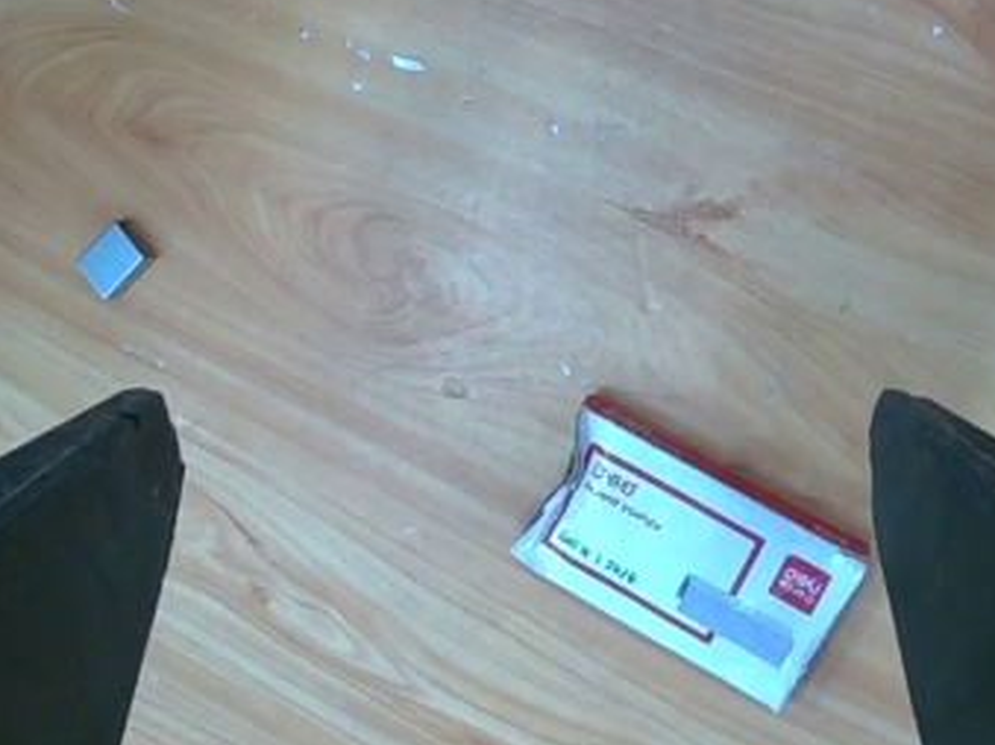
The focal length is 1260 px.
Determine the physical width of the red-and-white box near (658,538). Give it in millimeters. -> 40 millimeters
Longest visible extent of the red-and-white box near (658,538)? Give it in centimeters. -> 6.4 centimeters
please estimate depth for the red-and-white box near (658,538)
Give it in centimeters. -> 26.9 centimeters
